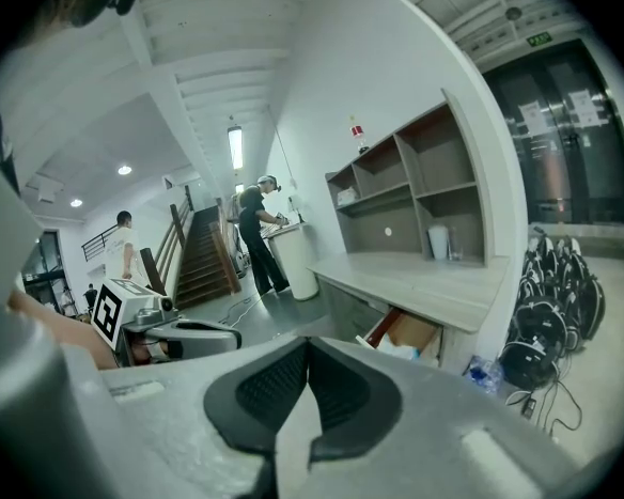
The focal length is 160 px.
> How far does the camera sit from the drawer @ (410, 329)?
Around 44.5 cm.
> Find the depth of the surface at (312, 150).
The surface at (312, 150) sits about 138.4 cm away.
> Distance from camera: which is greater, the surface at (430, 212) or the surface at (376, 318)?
The surface at (376, 318), I'd say.
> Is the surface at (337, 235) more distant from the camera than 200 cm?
no
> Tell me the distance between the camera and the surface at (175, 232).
Its depth is about 357.2 cm.
